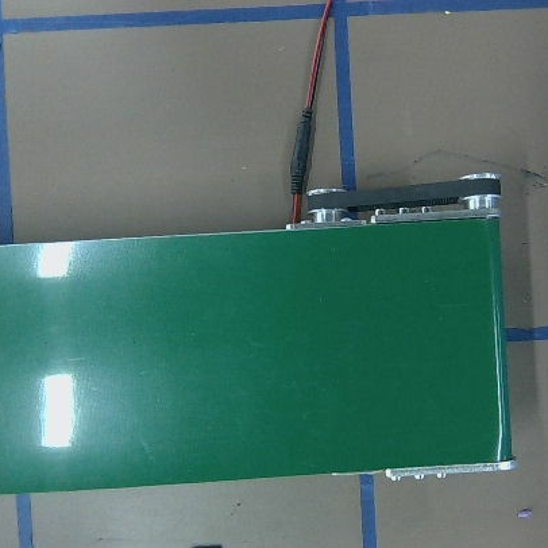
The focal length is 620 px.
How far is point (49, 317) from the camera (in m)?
0.38
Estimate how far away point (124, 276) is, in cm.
37.7
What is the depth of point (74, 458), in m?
0.38
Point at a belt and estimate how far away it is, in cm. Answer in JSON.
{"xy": [200, 350], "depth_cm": 38.0}
